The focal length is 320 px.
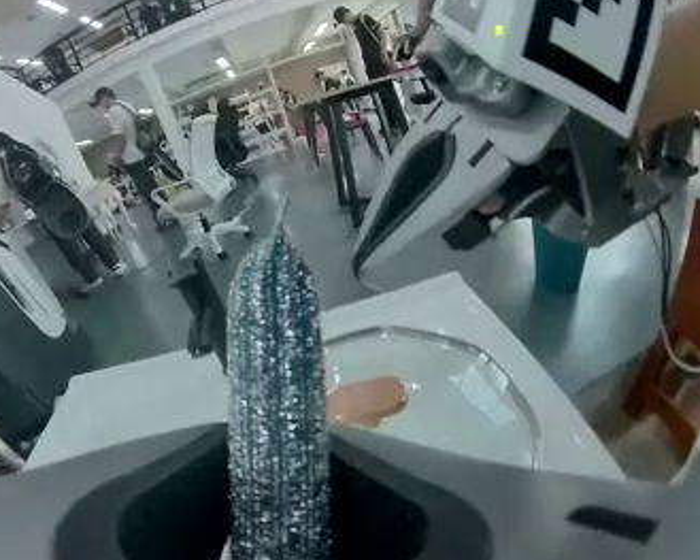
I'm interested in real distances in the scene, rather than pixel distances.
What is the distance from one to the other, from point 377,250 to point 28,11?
24.738 feet

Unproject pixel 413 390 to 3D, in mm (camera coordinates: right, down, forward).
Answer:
(78, 129, 376)

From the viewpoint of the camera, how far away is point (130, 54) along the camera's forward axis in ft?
12.46

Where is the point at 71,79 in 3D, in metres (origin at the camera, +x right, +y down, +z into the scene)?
(-4.805, -3.690, 3.602)

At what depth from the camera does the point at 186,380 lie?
428 millimetres

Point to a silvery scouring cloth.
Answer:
[275, 418]

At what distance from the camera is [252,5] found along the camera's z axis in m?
4.02

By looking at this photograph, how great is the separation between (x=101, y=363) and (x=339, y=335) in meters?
1.66

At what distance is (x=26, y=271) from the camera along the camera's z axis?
0.94 meters

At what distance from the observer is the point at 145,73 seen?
405.9 cm

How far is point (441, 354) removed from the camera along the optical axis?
411 millimetres

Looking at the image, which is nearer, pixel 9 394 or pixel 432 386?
pixel 432 386

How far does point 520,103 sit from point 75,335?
1.78 meters

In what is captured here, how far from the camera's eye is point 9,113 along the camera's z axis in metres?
1.81

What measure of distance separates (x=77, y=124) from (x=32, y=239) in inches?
151.85

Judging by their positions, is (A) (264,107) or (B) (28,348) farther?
(A) (264,107)

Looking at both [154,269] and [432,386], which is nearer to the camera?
[432,386]

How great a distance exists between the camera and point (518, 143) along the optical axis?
12.2cm
